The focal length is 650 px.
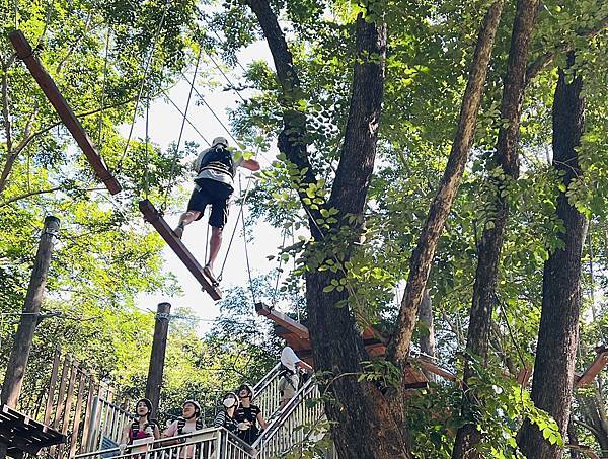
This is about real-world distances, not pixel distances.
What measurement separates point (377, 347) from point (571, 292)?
1685mm

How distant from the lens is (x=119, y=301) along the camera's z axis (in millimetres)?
14430

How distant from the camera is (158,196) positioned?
12961 mm

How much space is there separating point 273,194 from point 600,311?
39.7ft

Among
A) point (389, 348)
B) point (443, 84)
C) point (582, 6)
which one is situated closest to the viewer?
point (389, 348)

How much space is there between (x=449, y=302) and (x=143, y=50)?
4.79m

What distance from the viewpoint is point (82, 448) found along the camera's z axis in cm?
671

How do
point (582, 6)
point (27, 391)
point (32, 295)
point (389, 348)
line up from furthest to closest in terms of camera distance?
point (27, 391)
point (32, 295)
point (582, 6)
point (389, 348)

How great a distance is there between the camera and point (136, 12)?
7.41 metres

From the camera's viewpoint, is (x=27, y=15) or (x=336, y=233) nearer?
(x=336, y=233)

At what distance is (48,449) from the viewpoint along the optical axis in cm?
905

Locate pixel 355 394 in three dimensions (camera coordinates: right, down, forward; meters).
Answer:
(0.32, 1.04, 4.11)

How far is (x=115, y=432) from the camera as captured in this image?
6.88m

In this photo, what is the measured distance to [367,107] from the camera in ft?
16.5

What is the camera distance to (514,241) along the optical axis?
18.7ft

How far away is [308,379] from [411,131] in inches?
121

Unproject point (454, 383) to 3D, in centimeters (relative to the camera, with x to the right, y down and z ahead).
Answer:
(116, 118, 500)

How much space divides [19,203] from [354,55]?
35.7ft

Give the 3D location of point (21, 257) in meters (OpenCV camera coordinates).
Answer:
(-5.76, 0.58, 13.29)

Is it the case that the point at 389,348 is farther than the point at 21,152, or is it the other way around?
the point at 21,152

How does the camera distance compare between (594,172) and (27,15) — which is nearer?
(594,172)

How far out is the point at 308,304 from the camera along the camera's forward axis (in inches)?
183

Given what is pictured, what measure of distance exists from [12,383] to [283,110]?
525cm
